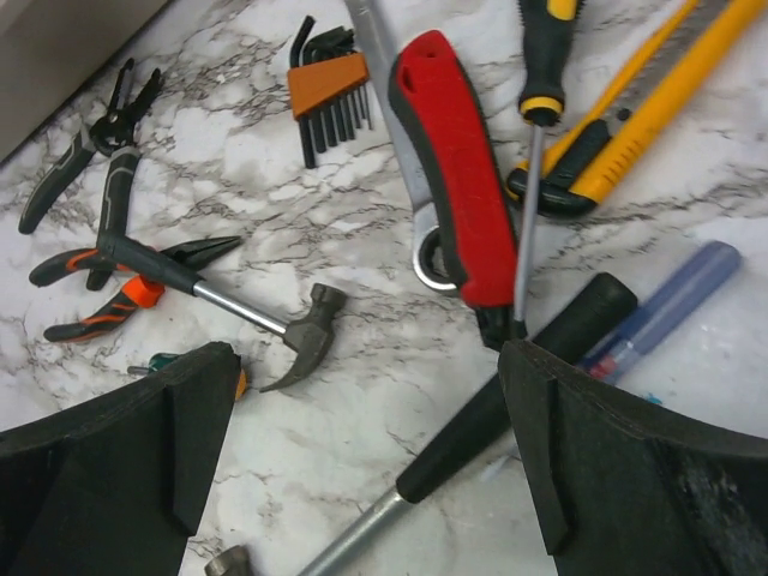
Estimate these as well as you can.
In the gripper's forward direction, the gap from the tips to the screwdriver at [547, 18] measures 0.138 m.
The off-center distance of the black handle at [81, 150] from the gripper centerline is 0.226 m left.
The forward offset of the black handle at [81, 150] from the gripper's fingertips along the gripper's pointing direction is 0.232 m.
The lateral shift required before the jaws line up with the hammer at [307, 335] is 0.033 m left.
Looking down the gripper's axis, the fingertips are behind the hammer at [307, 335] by 0.054 m.
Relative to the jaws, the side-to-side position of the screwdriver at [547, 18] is 0.076 m right.
